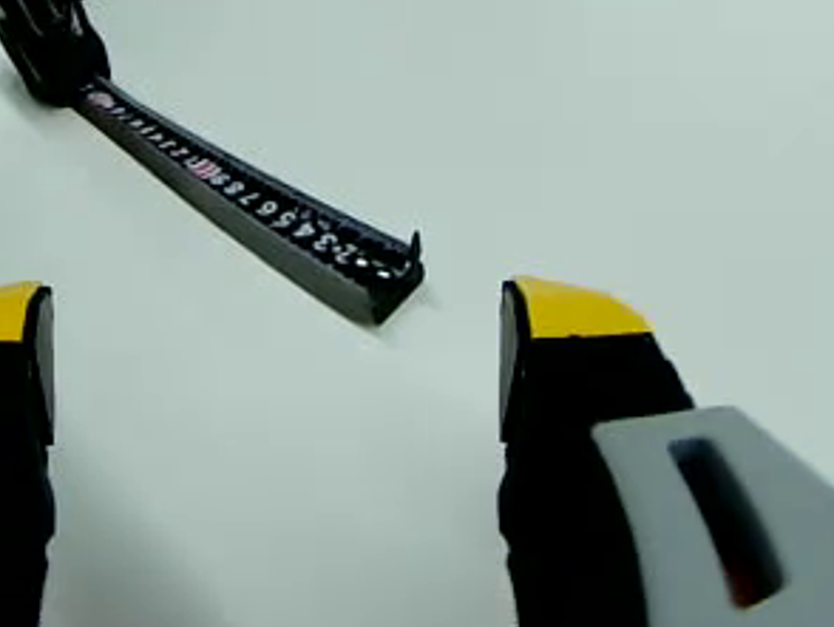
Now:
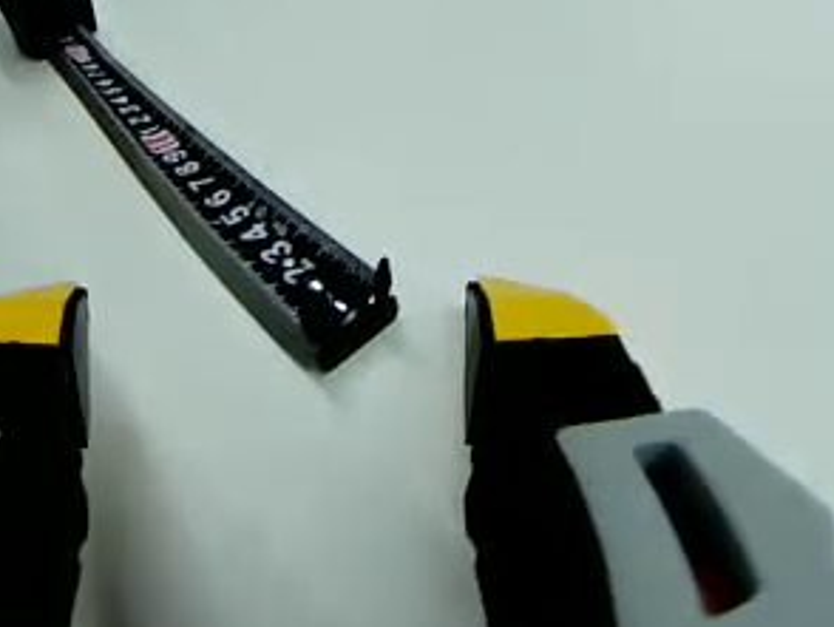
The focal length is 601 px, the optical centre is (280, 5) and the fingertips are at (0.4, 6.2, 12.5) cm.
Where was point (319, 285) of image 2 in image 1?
[363, 262]
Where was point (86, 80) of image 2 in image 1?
[118, 122]
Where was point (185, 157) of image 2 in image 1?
[229, 179]
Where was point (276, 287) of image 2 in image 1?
[333, 267]
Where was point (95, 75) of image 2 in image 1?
[125, 117]
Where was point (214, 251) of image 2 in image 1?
[274, 249]
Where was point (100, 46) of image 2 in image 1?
[122, 92]
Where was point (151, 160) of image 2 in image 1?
[203, 184]
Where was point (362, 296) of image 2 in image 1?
[401, 263]
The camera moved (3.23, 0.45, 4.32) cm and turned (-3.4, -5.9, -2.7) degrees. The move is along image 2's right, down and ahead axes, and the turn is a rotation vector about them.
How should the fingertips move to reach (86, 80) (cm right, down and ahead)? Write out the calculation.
In image 1: (118, 122)
Lens distortion: small
Corrected for the turn = (118, 122) rotated by (3.4, 5.9, 2.7) degrees = (180, 77)
Parallax in x = 180 - 86 = 94 px
Pixels from centre = 180 - 280 = -100 px
Depth = (focal length * move right - pixels from centre * move ahead) / parallax = (601 * 3.23 - (-100) * 4.32) / 94 = (1941.23 - (-432)) / 94 = 2373.23 / 94 = 25.2 cm
Right of the camera ~ -8.5 cm
Down from the camera ~ 3.3 cm
From the fingertips = (right, down, depth) - fingertips = (-8.5, 3.3, 25.2) - (0.4, 6.2, 12.5) = (-8.9, -2.9, 12.7) cm
Between the fingers? no
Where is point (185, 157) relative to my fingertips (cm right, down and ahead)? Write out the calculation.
In image 1: (229, 179)
Lens distortion: small
Corrected for the turn = (229, 179) rotated by (3.4, 5.9, 2.7) degrees = (284, 139)
Parallax in x = 284 - 185 = 99 px
Pixels from centre = 284 - 280 = 4 px
Depth = (focal length * move right - pixels from centre * move ahead) / parallax = (601 * 3.23 - 4 * 4.32) / 99 = (1941.23 - 17.28) / 99 = 1923.95 / 99 = 19.4 cm
Right of the camera ~ -3.2 cm
Down from the camera ~ 5.1 cm
From the fingertips = (right, down, depth) - fingertips = (-3.2, 5.1, 19.4) - (0.4, 6.2, 12.5) = (-3.6, -1.1, 6.9) cm
Between the fingers? no
